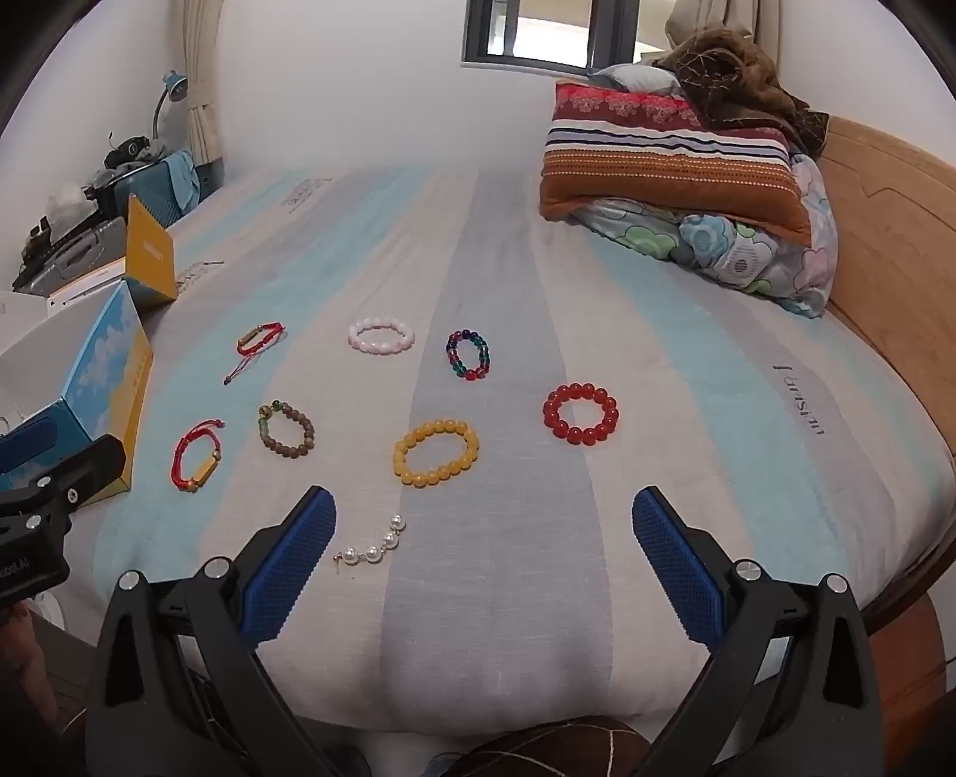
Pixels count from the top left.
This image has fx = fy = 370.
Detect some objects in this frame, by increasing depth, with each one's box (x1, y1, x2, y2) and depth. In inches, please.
multicolored bead bracelet: [333, 515, 406, 571], 8.5 in
red string bracelet: [170, 419, 225, 493], 9.3 in
yellow bead bracelet: [393, 420, 479, 488], 10.6 in
brown bead bracelet: [259, 400, 315, 458], 11.4 in
red bead bracelet: [543, 383, 620, 446], 12.3 in
red string bracelet: [223, 322, 285, 385], 14.5 in
white bead bracelet: [348, 318, 415, 355], 15.2 in
floral pillow: [574, 155, 838, 317], 23.5 in
striped pillow: [540, 82, 811, 247], 25.0 in

